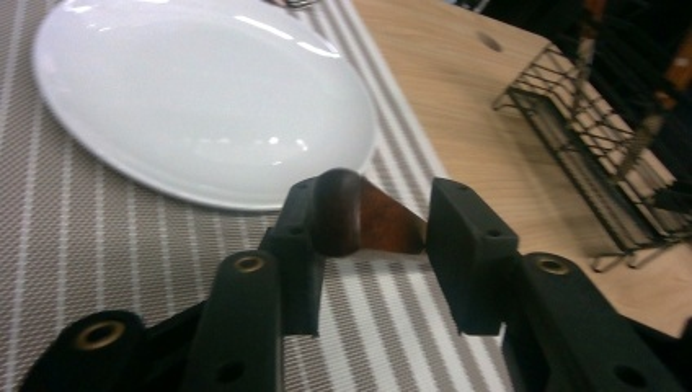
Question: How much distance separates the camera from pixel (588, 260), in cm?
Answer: 31.2 cm.

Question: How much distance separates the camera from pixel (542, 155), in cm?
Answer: 39.1 cm.

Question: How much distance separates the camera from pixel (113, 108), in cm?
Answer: 19.1 cm.

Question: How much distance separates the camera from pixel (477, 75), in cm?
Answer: 44.1 cm.

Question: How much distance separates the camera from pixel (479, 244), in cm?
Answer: 7.6 cm.

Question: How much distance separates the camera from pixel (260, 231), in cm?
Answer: 19.3 cm.

